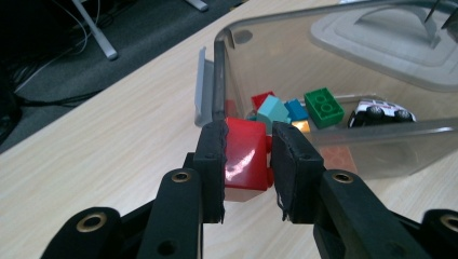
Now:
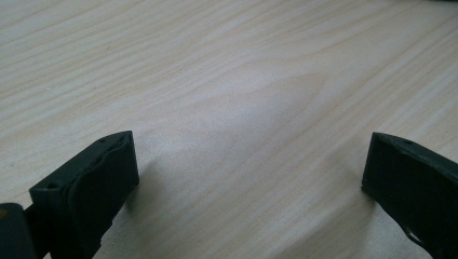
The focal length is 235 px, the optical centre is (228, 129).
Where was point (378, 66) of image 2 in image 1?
[269, 240]
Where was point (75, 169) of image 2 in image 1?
on the gripper
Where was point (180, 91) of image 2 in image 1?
out of view
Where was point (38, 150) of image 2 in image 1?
out of view
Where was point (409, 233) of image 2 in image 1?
on the gripper
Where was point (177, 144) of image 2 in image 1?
out of view
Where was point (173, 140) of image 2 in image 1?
out of view
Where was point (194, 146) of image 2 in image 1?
out of view
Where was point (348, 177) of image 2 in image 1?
out of view
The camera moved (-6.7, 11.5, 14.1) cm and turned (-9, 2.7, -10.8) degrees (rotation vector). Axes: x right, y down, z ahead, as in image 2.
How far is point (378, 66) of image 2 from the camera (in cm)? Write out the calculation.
Same point in image 1: (269, 240)
Lens distortion: small
Corrected for the turn = (269, 240) rotated by (9, -2.7, 10.8) degrees = (239, 202)
Disparity in x = 239 - 378 = -139 px
Pixels from centre = 239 - 228 = 11 px
Depth = (focal length * move right - pixels from centre * move ahead) / disparity = (235 * (-6.7) - 11 * 14.1) / (-139) = (-1574.5 - 155.1) / (-139) = -1729.6 / (-139) = 12.4 cm
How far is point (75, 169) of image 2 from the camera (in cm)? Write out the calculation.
Same point in image 1: it moves with the camera, so can't triangulate
Depth by eye ≈ 6.0 cm
